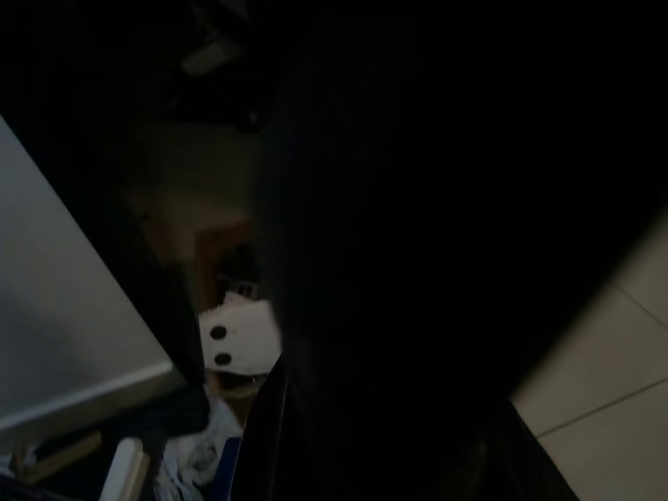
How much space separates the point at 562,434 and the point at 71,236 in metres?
0.867

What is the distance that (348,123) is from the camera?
0.079 metres

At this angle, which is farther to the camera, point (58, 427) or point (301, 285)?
point (58, 427)

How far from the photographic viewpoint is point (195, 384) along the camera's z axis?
32.58 inches

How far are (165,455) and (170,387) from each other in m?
0.122

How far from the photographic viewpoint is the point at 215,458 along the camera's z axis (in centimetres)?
73.3

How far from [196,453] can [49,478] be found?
27.6cm

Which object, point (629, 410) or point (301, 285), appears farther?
point (629, 410)

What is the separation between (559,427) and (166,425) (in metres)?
0.715

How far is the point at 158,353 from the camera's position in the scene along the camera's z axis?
0.781 m

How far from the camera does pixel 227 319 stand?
759 mm

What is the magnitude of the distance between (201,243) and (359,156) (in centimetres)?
90.1

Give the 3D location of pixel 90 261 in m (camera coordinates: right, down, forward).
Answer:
(-0.350, 0.020, 0.623)

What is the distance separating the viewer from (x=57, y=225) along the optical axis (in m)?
0.578

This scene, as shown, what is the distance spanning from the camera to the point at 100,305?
26.74 inches

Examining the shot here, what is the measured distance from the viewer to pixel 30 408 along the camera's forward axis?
2.528 feet

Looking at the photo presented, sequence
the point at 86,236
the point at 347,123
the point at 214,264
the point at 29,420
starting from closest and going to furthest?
the point at 347,123 < the point at 86,236 < the point at 29,420 < the point at 214,264

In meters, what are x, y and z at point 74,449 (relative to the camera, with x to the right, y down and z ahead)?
(-0.472, 0.372, 0.791)

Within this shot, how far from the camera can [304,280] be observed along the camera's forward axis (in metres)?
0.079

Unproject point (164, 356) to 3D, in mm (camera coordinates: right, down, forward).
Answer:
(-306, 201, 788)

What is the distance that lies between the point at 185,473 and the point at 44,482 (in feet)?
0.874

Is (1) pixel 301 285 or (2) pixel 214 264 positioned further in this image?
(2) pixel 214 264

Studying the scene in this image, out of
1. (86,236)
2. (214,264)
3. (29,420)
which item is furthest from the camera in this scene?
(214,264)
